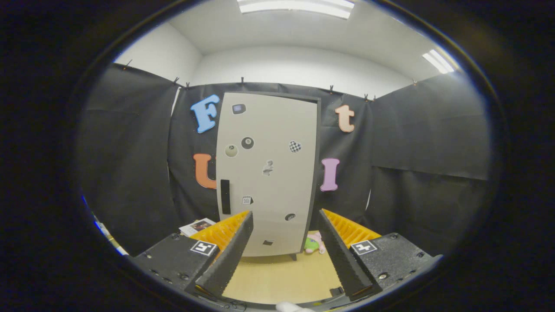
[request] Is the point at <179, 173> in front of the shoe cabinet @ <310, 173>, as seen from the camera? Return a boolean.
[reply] false
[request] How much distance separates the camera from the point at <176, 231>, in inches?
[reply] Maybe 34.0in.
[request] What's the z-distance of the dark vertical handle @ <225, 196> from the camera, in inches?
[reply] Maybe 19.0in.
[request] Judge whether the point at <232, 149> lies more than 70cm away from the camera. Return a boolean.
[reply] false
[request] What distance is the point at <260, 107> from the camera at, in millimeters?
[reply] Somewhere near 498mm.
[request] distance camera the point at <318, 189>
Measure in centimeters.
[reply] It's roughly 112.6cm from the lens.
